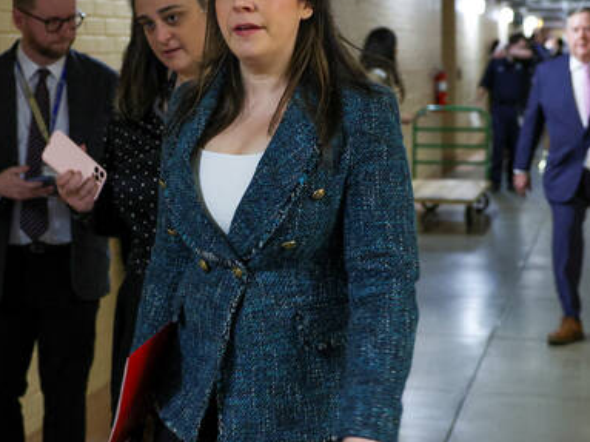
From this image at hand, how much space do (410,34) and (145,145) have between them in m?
10.2

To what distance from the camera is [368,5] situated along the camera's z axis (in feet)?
34.2

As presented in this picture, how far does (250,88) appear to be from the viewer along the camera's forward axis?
1954mm

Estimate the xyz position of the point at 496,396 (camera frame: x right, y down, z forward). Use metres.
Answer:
(0.92, 0.80, 5.10)

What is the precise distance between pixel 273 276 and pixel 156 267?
0.88 feet

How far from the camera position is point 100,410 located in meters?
4.64

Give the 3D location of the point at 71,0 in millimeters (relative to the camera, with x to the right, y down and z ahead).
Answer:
(-657, -648, 3346)

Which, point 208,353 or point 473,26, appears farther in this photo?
point 473,26

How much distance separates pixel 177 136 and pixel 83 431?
5.53ft

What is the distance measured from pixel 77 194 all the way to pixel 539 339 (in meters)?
3.92

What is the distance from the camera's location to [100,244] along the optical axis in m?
3.39

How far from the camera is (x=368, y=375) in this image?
5.63 feet

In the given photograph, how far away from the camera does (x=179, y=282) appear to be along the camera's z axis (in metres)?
1.93

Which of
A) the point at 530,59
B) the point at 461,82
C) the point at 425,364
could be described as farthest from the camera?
the point at 461,82

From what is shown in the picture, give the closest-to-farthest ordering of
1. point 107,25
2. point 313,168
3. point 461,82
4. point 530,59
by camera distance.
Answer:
point 313,168
point 107,25
point 530,59
point 461,82

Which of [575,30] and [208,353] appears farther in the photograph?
[575,30]

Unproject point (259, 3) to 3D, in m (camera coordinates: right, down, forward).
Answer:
(-0.06, -0.35, 1.84)

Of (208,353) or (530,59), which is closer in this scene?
(208,353)

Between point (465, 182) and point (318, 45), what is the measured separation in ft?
29.7

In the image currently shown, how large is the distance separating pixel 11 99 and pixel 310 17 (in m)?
1.63

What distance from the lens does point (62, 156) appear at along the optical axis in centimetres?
271

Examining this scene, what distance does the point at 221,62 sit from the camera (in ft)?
6.59

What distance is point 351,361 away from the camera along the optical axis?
5.70 ft
